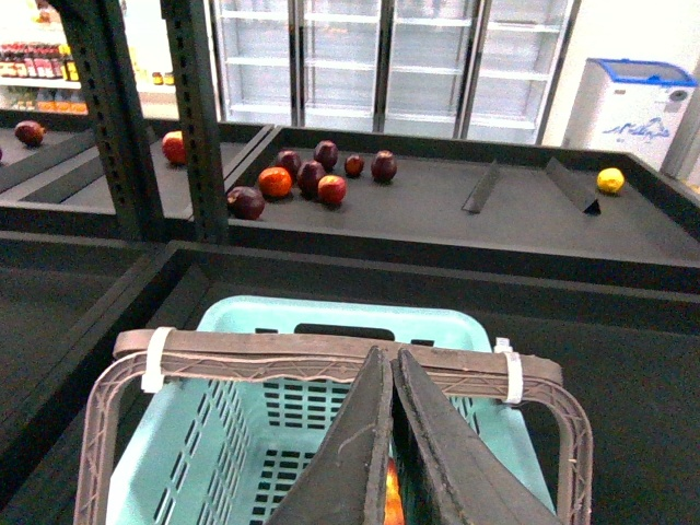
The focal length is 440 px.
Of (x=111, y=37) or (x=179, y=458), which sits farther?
(x=111, y=37)

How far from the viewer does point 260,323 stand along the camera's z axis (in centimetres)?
46.9

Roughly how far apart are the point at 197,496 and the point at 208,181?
1.744ft

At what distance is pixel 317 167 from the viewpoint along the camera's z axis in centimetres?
121.3

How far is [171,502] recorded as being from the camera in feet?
1.130

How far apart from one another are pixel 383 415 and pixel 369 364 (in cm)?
1.7

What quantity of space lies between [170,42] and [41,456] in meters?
0.580

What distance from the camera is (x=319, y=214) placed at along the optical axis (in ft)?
3.705

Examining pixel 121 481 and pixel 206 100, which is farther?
pixel 206 100

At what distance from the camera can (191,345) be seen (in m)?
0.253

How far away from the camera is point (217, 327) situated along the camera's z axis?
1.453 ft

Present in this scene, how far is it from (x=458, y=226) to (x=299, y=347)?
90.3cm

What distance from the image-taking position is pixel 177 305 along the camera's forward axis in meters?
0.738

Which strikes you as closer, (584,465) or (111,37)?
(584,465)

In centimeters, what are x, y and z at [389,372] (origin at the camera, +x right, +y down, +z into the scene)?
(0.8, 2.1, 8.9)

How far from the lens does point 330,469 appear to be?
6.4 cm

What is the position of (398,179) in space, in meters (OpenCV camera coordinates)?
(0.156, -0.278, 1.374)

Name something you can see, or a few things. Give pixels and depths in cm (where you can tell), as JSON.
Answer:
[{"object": "apple", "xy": [391, 502]}, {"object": "brown handle", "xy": [275, 352], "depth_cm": 24.9}, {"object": "basket", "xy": [235, 439], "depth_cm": 48.7}]
